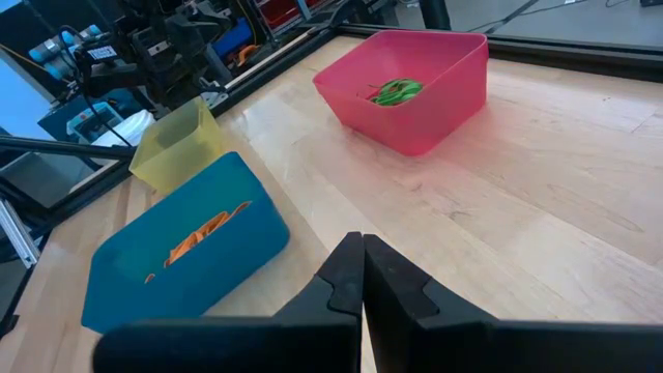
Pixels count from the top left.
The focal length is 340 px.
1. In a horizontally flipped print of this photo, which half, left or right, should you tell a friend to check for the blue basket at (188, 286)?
Right
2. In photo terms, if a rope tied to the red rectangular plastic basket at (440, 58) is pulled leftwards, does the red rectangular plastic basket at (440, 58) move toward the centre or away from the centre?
Toward the centre
